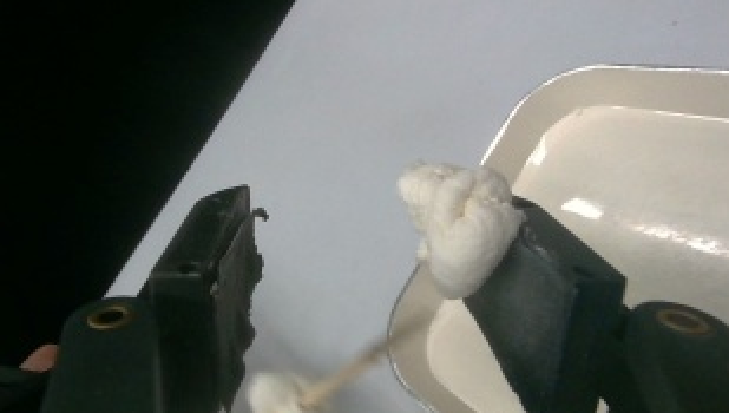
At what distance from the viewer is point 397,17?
36.4 cm

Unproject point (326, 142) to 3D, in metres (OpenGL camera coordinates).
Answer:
(-0.026, 0.043, -0.345)

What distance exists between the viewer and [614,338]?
0.075 meters

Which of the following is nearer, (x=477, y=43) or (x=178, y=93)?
(x=477, y=43)

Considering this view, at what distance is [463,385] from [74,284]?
100.1 cm

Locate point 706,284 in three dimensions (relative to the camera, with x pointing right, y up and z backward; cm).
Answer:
(10.6, -2.4, -17.1)

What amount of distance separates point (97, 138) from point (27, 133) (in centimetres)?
11.9

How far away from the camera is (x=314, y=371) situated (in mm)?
256

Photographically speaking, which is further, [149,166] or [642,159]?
[149,166]

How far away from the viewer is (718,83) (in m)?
0.184

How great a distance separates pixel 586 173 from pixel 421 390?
10.8 centimetres

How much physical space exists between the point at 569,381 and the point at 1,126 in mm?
1030

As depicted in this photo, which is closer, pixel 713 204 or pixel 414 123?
pixel 713 204

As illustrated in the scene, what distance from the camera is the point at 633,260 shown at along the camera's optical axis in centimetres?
18.8

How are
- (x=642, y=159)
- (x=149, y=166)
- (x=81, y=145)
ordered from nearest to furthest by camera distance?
(x=642, y=159) → (x=81, y=145) → (x=149, y=166)

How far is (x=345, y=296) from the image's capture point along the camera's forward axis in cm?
26.7

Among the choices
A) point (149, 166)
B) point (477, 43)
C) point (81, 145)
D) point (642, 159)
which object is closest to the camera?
point (642, 159)

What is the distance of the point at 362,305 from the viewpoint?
0.258m

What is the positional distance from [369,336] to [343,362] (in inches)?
0.72

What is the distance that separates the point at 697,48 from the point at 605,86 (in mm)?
36

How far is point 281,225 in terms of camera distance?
333 mm

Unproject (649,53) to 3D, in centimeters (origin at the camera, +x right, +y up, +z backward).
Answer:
(11.8, 6.4, -22.5)

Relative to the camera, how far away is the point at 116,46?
2.937ft
